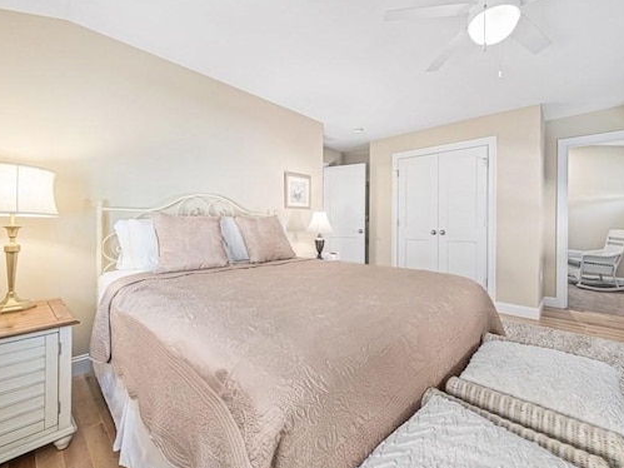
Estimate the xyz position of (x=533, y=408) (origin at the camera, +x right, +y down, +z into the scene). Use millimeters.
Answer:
(769, 600, 1031)

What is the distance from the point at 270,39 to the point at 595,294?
226 inches

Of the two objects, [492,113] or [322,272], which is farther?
[492,113]

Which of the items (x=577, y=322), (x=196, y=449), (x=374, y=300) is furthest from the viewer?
(x=577, y=322)

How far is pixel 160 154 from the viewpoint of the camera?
2.67 meters

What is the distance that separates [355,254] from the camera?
5.14 m

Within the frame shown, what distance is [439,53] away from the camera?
2.32 metres

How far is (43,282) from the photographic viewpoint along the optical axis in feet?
7.11

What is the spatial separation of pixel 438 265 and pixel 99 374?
151 inches

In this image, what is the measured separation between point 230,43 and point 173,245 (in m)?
1.62

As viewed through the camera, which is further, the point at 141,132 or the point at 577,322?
the point at 577,322

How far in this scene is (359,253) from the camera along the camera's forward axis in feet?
16.7

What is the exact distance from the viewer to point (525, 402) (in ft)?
3.51

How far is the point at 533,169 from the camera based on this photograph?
3.34m

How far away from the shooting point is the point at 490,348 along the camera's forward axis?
1.45m

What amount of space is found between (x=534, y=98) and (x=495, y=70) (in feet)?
3.02

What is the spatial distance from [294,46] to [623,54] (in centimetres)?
262

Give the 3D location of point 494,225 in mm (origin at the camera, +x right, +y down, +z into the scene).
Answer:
(2302, -110, 3682)

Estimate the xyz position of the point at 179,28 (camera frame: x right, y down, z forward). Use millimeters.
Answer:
(-952, -1500, 2212)

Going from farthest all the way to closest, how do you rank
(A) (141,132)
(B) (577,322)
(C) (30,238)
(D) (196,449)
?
(B) (577,322) → (A) (141,132) → (C) (30,238) → (D) (196,449)

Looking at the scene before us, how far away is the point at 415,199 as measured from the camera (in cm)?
440

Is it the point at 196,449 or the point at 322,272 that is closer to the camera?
the point at 196,449

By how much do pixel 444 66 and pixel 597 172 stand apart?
5340mm
